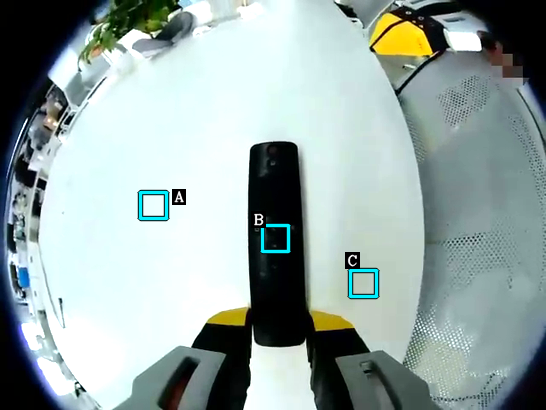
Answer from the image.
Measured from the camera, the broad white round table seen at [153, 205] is fourteen centimetres away.
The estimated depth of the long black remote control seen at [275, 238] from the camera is eleven centimetres.
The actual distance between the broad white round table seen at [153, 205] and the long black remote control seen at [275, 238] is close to twelve centimetres.
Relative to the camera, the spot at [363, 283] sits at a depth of twelve centimetres.
